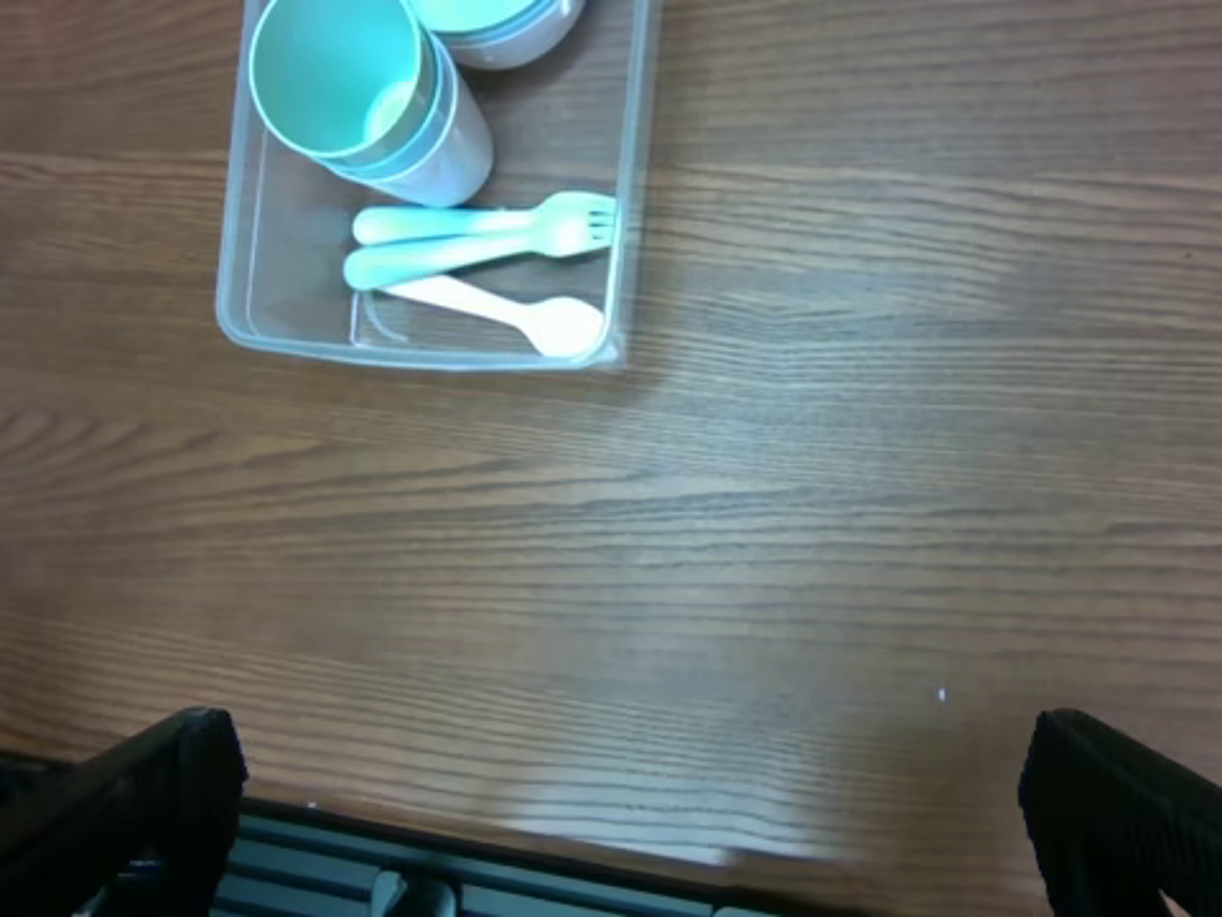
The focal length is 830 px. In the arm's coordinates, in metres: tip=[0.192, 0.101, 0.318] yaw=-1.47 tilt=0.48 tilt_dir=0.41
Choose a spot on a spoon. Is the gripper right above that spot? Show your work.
Spoon: pixel (561, 322)
Where the gripper would land: (724, 544)
Offset right in the image ≈ -0.084 m
Offset up in the image ≈ 0.113 m
Image right, in the arm's axes = (cos(yaw), sin(yaw)) = (cos(-1.47), sin(-1.47)) = (0.101, -0.995)
Image up, in the arm's axes = (-sin(yaw), cos(yaw)) = (0.995, 0.101)
Move = offset right · image right + offset up · image up = -0.084 · (0.101, -0.995) + 0.113 · (0.995, 0.101) = (0.104, 0.095) m
New position = tip + move = (0.192, 0.101) + (0.104, 0.095) = (0.296, 0.196) m
Length of the move = √(0.104² + 0.095²) = 0.141 m
Lined up (within 0.02 m)? 0.141 ≥ 0.02, so no
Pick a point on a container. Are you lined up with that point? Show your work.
Container: pixel (566, 105)
Where the gripper would land: (724, 544)
Offset right in the image ≈ -0.087 m
Offset up in the image ≈ 0.234 m
Image right, in the arm's axes = (cos(yaw), sin(yaw)) = (cos(-1.47), sin(-1.47)) = (0.101, -0.995)
Image up, in the arm's axes = (-sin(yaw), cos(yaw)) = (0.995, 0.101)
Move = offset right · image right + offset up · image up = -0.087 · (0.101, -0.995) + 0.234 · (0.995, 0.101) = (0.224, 0.110) m
New position = tip + move = (0.192, 0.101) + (0.224, 0.110) = (0.416, 0.211) m
Length of the move = √(0.224² + 0.110²) = 0.250 m
Lined up (within 0.02 m)? 0.250 ≥ 0.02, so no
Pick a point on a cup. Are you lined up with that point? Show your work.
Cup: pixel (362, 100)
Where the gripper would land: (724, 544)
Offset right in the image ≈ -0.167 m
Offset up in the image ≈ 0.209 m
Image right, in the arm's axes = (cos(yaw), sin(yaw)) = (cos(-1.47), sin(-1.47)) = (0.101, -0.995)
Image up, in the arm's axes = (-sin(yaw), cos(yaw)) = (0.995, 0.101)
Move = offset right · image right + offset up · image up = -0.167 · (0.101, -0.995) + 0.209 · (0.995, 0.101) = (0.191, 0.187) m
New position = tip + move = (0.192, 0.101) + (0.191, 0.187) = (0.383, 0.288) m
Length of the move = √(0.191² + 0.187²) = 0.267 m
Lined up (within 0.02 m)? 0.267 ≥ 0.02, so no
